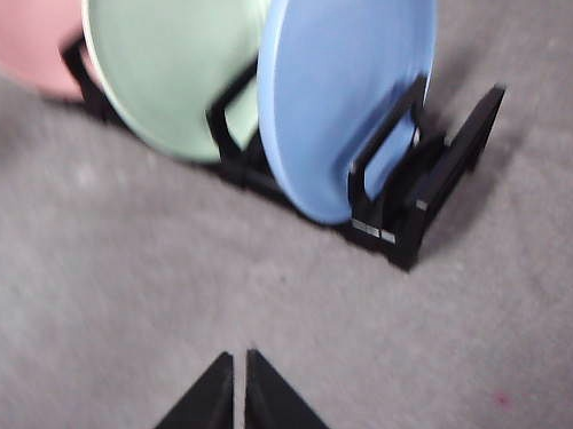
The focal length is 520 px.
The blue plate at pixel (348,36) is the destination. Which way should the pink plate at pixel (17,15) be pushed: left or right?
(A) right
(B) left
(A) right
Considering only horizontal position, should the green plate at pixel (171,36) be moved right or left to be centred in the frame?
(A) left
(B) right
(B) right
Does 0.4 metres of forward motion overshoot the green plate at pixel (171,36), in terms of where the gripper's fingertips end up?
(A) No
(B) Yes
(B) Yes
